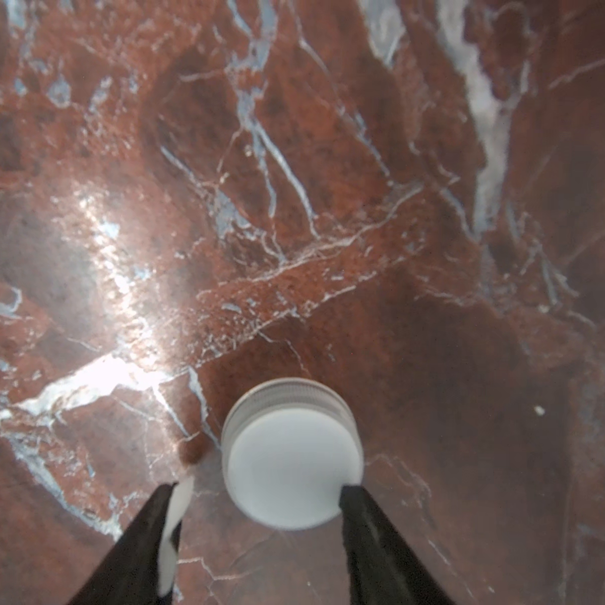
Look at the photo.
The plain white bottle cap at 290,435 is fixed in place; which horizontal direction should the marble be shifted to reach it?

Right

If the robot picked up the plain white bottle cap at 290,435, which way would it have to carry it in the image to reach the marble, down or up?

Up

Hey, can you tell me if the plain white bottle cap at 290,435 is wider than 2 centimetres? (yes/no)

Yes

